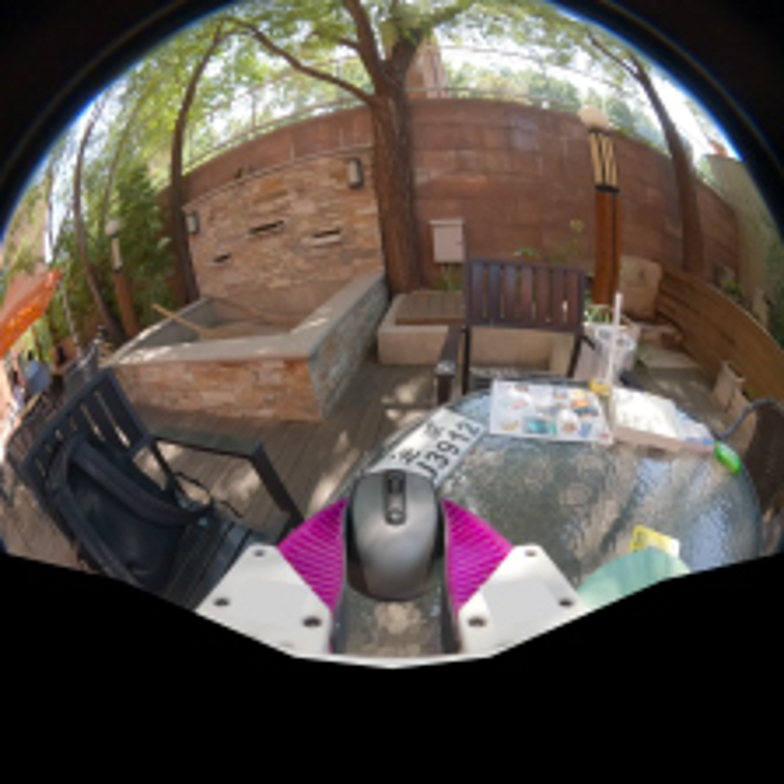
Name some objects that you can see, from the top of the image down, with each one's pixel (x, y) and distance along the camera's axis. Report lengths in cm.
white box: [449, 246]; 281.5 cm
brown wooden chair: [498, 292]; 105.6 cm
clear cup with straw: [603, 379]; 47.6 cm
sticker sheet: [519, 407]; 48.0 cm

